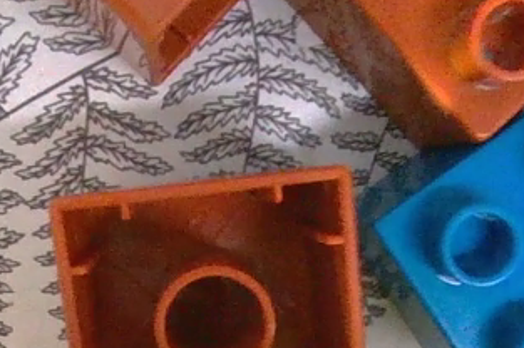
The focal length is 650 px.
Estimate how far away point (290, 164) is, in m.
0.09
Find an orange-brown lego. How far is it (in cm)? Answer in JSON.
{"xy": [211, 291], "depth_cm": 8.3}
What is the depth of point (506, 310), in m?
0.07
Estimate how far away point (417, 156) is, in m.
0.09
